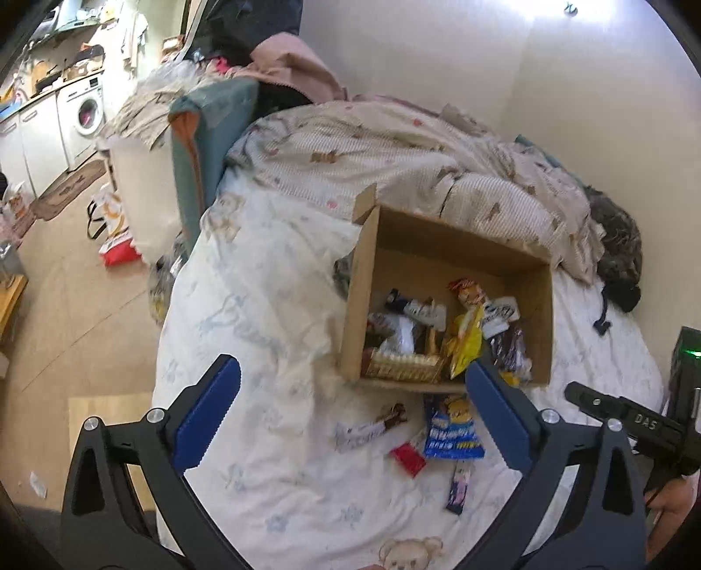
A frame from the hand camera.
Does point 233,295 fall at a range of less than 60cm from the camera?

yes

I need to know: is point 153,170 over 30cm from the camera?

yes

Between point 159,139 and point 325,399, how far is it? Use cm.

71.6cm

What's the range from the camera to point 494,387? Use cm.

8.1cm

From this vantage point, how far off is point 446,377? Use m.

0.300m

